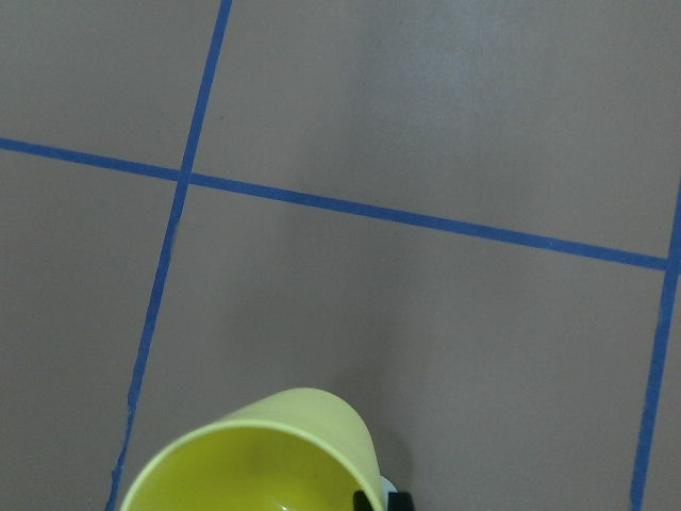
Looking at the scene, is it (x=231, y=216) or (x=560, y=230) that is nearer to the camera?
(x=560, y=230)

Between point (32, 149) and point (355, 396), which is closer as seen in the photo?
point (355, 396)

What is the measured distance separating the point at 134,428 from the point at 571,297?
1.226 feet

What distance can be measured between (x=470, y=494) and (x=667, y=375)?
17.7 cm

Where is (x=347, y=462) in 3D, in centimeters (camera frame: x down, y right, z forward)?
(6.0, 0.2, 14.1)

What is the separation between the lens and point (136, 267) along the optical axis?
1.391ft

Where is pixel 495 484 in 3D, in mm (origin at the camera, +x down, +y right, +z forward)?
(180, 120, 381)

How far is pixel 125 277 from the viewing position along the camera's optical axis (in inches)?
16.70

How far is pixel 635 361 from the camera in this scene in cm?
37.8

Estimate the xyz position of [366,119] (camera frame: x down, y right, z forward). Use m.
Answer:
(-0.113, 0.022, 0.414)

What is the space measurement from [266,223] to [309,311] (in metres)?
0.083

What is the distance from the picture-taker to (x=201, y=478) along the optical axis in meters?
0.170

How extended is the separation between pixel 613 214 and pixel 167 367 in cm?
38.5

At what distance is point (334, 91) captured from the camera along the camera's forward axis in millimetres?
420

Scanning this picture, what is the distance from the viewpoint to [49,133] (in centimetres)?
44.3

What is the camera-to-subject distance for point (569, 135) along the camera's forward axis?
39.6 cm

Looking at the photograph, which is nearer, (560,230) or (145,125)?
(560,230)

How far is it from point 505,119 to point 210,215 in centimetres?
26.0

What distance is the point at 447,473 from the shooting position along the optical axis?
38.5cm

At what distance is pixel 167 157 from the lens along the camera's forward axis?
43.0 cm

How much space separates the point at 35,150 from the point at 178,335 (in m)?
0.215
